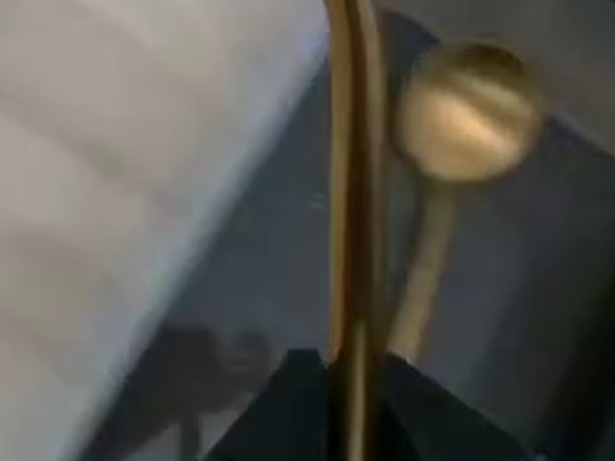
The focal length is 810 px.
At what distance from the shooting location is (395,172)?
23.2 centimetres

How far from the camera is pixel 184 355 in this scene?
21.1cm

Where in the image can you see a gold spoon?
(348, 167)

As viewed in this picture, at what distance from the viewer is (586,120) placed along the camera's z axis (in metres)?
0.249

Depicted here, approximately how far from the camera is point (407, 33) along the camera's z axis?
0.236 metres

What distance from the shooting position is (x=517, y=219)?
0.240 metres

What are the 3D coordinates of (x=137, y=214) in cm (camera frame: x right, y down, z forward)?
(-4.5, -0.4, 21.1)

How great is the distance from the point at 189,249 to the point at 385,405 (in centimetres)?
13.1

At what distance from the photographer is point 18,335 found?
0.658 feet

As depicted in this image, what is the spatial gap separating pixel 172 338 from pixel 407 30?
0.111 metres

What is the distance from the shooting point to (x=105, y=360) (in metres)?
0.206

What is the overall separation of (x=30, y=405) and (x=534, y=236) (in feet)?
0.490

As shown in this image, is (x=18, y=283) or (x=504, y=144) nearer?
(x=18, y=283)

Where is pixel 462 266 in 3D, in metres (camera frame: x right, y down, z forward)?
(0.045, 0.011, 0.235)

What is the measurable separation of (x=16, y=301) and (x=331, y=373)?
0.427 ft

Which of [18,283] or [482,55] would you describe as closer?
[18,283]

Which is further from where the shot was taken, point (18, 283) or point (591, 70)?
point (591, 70)

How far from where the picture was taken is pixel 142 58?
0.708 feet
